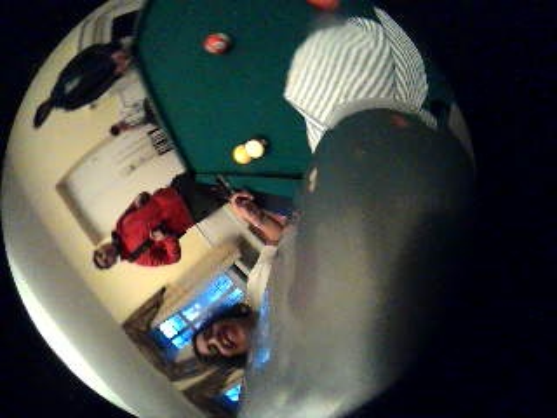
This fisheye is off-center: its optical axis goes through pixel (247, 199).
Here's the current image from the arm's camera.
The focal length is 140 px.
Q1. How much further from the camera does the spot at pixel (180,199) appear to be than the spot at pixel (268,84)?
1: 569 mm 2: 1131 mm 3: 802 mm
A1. 3

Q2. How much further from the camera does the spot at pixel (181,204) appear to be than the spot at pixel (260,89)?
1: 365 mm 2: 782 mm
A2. 2

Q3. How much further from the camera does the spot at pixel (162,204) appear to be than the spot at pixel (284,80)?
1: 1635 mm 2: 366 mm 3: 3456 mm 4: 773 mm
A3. 4

